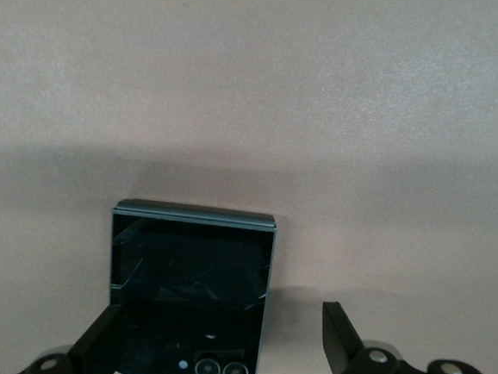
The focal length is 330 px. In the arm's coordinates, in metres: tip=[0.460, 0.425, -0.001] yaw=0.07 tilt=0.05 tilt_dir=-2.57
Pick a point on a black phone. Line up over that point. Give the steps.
Black phone: pixel (191, 291)
Spot straight below the gripper: (224, 309)
Error right in the picture: about -0.014 m
Error up in the picture: about 0.015 m
Picture right, in the arm's axes = (cos(yaw), sin(yaw)) = (cos(0.07), sin(0.07)) = (0.998, 0.070)
Picture up, in the arm's axes = (-sin(yaw), cos(yaw)) = (-0.070, 0.998)
Move = error right * picture right + error up * picture up = -0.014 * (0.998, 0.070) + 0.015 * (-0.070, 0.998) = (-0.015, 0.014) m
Target = tip + move = (0.460, 0.425) + (-0.015, 0.014) = (0.445, 0.439) m
Distance to move = sqrt((-0.015)^2 + 0.014^2) = 0.021 m
Lined up to begin with (within 0.02 m)? 0.021 >= 0.02, so no
